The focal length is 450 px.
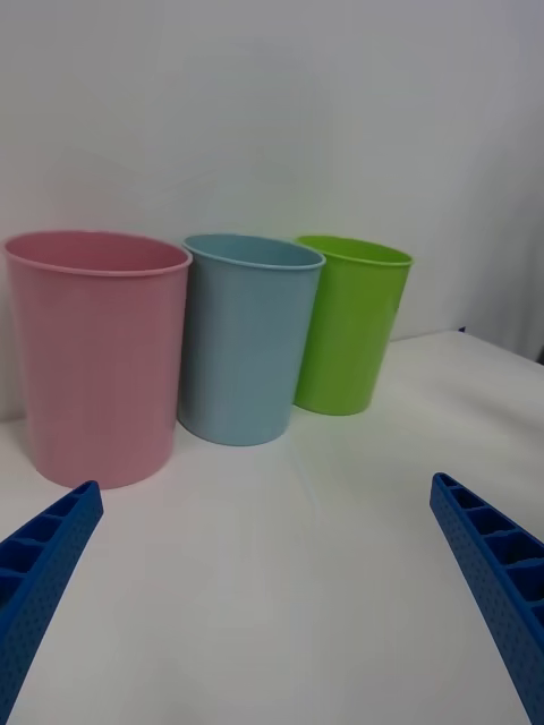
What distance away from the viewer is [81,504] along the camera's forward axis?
139 millimetres

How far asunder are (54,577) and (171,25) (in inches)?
20.88

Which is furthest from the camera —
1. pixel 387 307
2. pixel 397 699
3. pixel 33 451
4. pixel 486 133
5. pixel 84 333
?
pixel 486 133

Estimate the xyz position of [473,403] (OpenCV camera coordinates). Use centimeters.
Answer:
(32.4, 6.2, 70.9)

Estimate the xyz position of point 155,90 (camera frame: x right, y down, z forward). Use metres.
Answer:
(-0.122, -0.294, 0.472)

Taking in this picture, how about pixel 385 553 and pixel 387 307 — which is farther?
pixel 387 307

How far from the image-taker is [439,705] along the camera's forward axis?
0.976 feet

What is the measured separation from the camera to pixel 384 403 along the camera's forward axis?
0.683 meters

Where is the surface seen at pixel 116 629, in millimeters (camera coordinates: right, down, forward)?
(-111, 190, 317)

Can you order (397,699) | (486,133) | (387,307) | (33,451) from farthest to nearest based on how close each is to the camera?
1. (486,133)
2. (387,307)
3. (33,451)
4. (397,699)

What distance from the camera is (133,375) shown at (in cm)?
40.4

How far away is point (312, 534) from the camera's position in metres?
0.422

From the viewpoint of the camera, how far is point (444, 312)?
100.5cm

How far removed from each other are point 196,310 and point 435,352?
0.595 metres

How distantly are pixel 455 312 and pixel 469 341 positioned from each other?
0.283 ft

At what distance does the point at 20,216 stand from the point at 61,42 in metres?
0.167

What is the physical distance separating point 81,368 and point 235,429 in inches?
7.96

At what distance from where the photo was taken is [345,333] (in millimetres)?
581

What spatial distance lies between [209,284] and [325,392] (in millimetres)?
241

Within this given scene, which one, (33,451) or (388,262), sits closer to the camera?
(33,451)

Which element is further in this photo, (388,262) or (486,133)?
(486,133)

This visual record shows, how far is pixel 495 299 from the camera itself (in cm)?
113.8

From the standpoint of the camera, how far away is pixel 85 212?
487 millimetres
